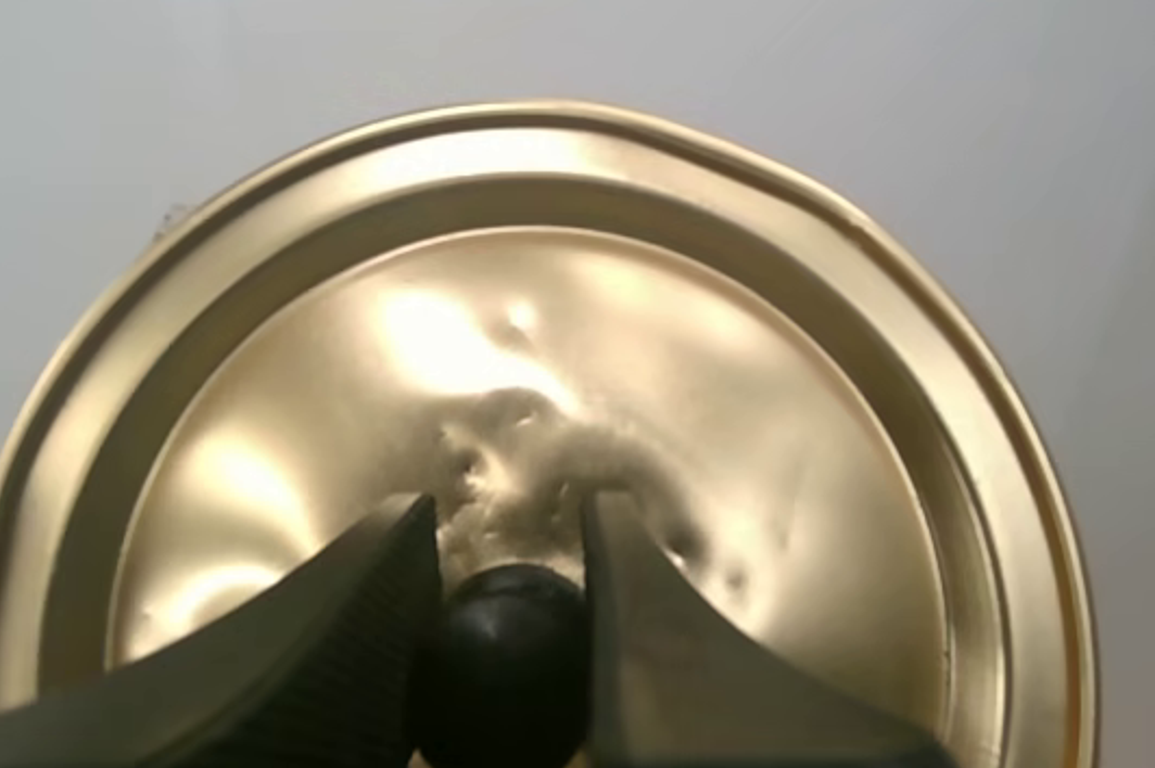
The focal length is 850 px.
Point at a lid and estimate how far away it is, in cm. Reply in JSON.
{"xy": [526, 306], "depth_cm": 14.0}
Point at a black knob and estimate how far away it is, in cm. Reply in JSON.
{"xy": [502, 669], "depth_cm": 11.2}
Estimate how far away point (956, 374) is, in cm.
13.2
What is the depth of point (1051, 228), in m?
0.45
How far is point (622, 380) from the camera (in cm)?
13.9
